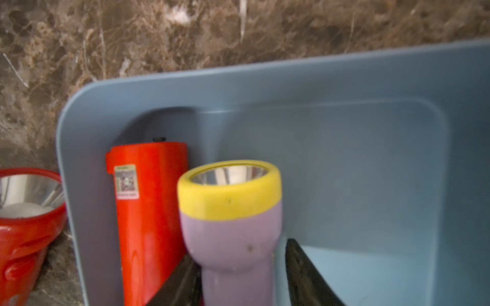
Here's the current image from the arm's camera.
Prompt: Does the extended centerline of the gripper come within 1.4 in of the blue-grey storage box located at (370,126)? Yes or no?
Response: no

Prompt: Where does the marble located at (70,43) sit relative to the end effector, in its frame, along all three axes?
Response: That's 4.5 in left, 3.8 in up and 2.6 in forward.

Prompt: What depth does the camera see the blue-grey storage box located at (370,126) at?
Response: Depth: 3.5 in.

